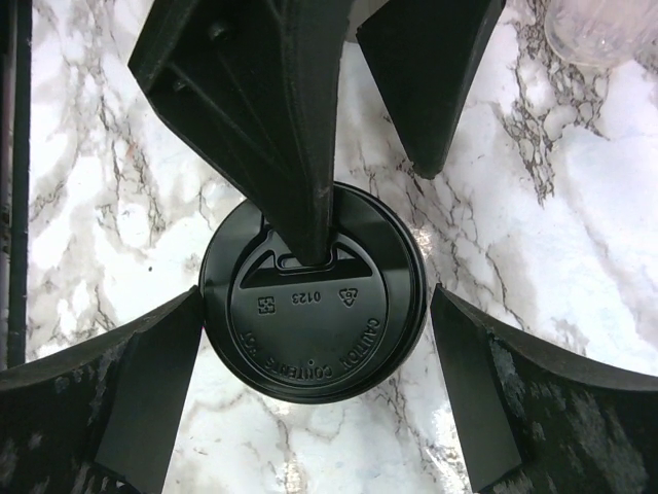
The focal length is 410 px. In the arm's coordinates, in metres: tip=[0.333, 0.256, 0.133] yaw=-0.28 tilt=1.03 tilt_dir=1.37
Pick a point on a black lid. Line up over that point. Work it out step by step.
Black lid: at (316, 333)
Going straight down, the gripper lands at: (315, 302)
Error right in the image ≈ 0.000 m
Error up in the image ≈ -0.011 m
Image right, in the arm's axes = (cos(yaw), sin(yaw)) = (cos(-0.28), sin(-0.28)) = (0.961, -0.276)
Image up, in the arm's axes = (-sin(yaw), cos(yaw)) = (0.276, 0.961)
Move = error right × image right + error up × image up = 0.000 × (0.961, -0.276) + (-0.011) × (0.276, 0.961) = (-0.003, -0.011) m
Target = tip + move = (0.333, 0.256) + (-0.003, -0.011) = (0.330, 0.245) m
Length of the move = √((-0.003)² + (-0.011)²) = 0.011 m
Lined up before moving (within 0.02 m)? 0.011 < 0.02, so yes
